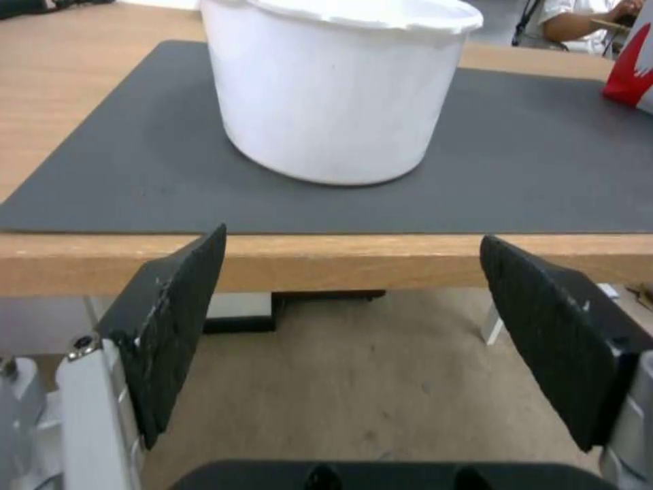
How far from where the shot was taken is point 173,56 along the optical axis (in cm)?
45.6

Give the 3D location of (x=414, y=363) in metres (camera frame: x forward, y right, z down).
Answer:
(1.153, 0.312, 0.306)

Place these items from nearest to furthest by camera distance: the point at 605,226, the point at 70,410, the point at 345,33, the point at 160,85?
the point at 70,410 < the point at 345,33 < the point at 605,226 < the point at 160,85

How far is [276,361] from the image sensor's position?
110.5cm

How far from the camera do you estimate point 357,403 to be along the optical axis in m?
1.038

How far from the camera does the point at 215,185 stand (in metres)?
0.245

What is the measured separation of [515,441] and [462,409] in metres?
0.166

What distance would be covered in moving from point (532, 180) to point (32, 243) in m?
0.391

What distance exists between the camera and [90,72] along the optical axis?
1.263ft

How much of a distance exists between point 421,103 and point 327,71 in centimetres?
8.1

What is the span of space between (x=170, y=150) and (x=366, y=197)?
0.165m

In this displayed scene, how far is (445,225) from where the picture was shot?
242 millimetres

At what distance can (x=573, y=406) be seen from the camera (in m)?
0.085

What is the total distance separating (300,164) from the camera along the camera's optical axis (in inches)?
9.87

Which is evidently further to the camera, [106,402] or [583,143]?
[583,143]

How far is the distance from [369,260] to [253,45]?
0.128 m

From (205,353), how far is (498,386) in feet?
3.285

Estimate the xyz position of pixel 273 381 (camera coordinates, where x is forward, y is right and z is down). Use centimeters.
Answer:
(105.7, -16.4, 32.2)

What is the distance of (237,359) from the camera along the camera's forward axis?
1.096 m

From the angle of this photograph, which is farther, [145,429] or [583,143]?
[583,143]

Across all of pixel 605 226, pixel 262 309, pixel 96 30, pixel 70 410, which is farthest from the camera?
pixel 262 309

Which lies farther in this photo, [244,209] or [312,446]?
[312,446]

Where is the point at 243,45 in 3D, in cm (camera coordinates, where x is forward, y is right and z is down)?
(21.9, -5.4, -10.0)
